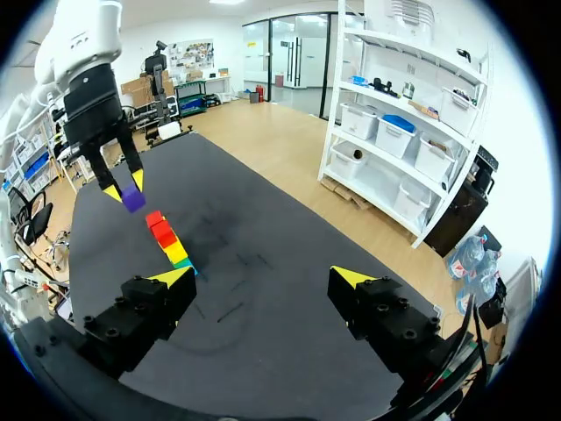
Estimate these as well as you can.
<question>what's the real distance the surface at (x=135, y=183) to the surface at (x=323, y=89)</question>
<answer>approx. 10.9 ft</answer>
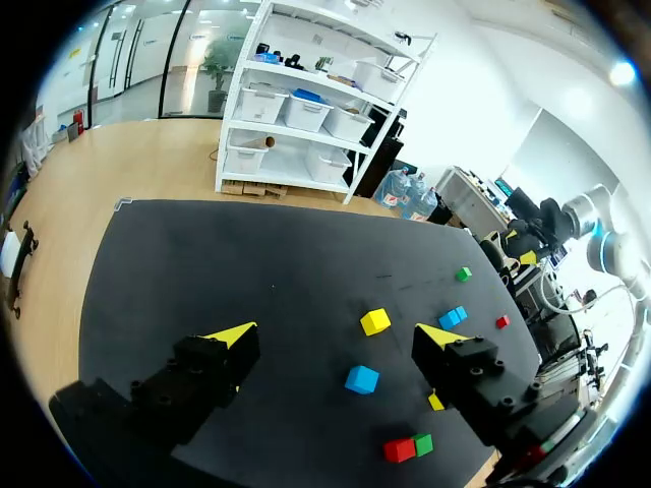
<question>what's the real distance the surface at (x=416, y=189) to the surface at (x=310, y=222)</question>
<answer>approx. 6.0 ft</answer>
